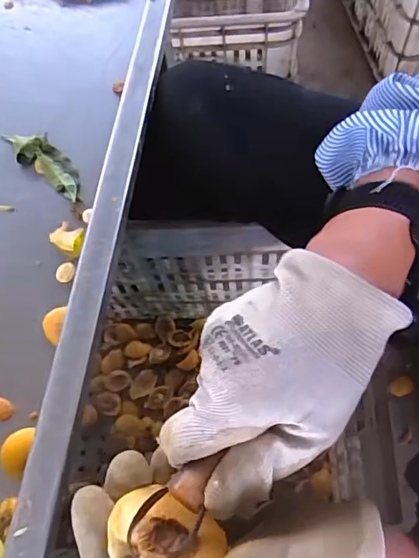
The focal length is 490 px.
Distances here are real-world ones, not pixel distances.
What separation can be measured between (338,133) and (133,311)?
0.537 meters

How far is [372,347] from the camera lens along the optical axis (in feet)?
0.727

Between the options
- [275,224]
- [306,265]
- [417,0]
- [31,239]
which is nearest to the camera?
[306,265]

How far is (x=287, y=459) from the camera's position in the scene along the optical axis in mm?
216

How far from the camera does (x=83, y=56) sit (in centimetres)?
50.7

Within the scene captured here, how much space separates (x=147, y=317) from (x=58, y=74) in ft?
1.317

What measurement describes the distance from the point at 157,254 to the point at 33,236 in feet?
0.672

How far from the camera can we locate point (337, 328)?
216 mm

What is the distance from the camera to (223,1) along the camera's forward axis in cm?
107.8

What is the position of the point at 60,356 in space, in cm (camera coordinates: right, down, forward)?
(-8.9, 4.8, 30.6)

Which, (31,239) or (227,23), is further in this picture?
(227,23)

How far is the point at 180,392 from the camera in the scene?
2.386ft

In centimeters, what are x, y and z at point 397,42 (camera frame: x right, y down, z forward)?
(35.7, -44.5, 91.0)

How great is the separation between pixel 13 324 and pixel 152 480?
19.6 centimetres

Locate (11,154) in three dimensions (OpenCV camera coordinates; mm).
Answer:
(-169, -106, 442)

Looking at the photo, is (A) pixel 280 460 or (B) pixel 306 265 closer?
(A) pixel 280 460

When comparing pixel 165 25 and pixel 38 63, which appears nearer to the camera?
pixel 165 25

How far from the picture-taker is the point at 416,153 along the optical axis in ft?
0.883

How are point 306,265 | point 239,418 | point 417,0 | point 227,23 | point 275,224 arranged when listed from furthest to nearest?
point 417,0 → point 227,23 → point 275,224 → point 306,265 → point 239,418

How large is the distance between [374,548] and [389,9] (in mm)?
969

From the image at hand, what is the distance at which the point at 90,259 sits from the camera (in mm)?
332

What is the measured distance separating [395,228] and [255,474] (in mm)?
139

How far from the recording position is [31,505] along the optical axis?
0.269 meters
